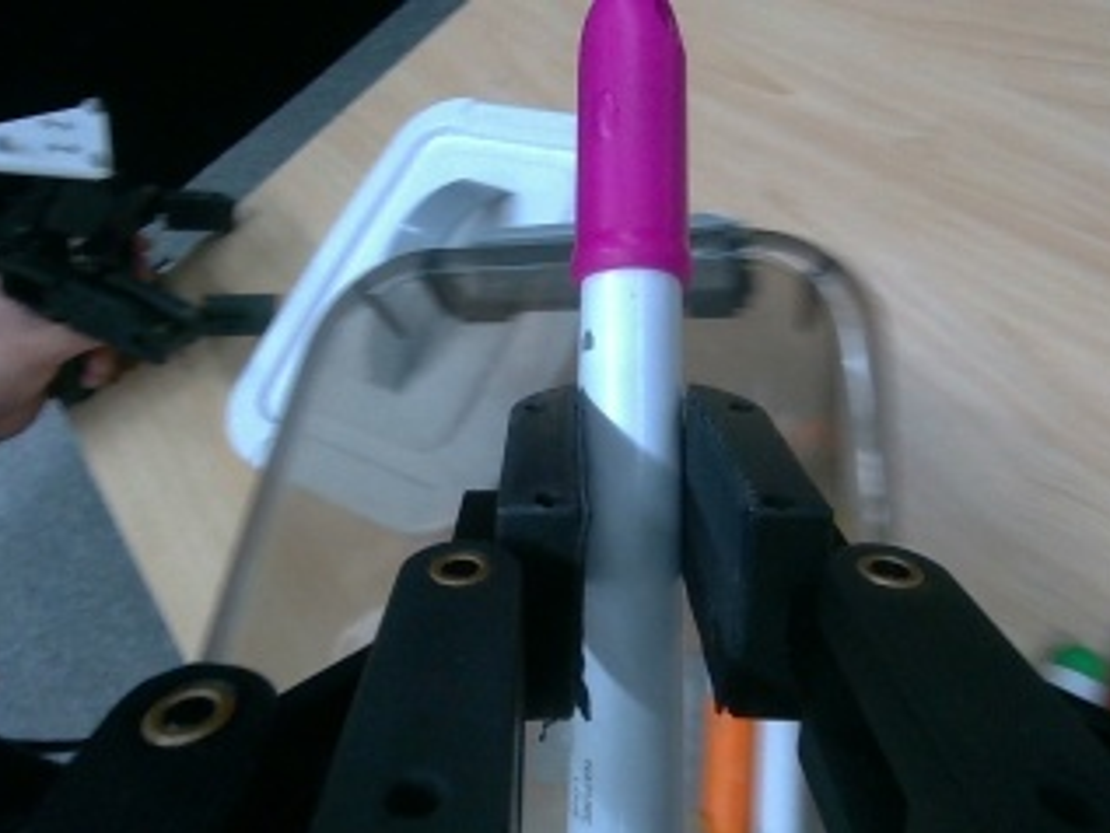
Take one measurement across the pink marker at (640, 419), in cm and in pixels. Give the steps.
True size ~ 1.2 cm
Edges: (587, 419), (678, 420)
Size in the image = sqrt((678 - 587)**2 + (420 - 419)**2) = 91 px
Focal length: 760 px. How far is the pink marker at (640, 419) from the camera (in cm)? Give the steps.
Depth = focal length * true size / size in the image = 760 * 1.2 / 91 = 10.0 cm
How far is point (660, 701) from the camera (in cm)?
9.2
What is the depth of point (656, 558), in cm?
9.5
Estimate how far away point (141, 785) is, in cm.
5.2
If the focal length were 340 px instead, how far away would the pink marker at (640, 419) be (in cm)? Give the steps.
Depth = focal length * true size / size in the image = 340 * 1.2 / 91 = 4.5 cm
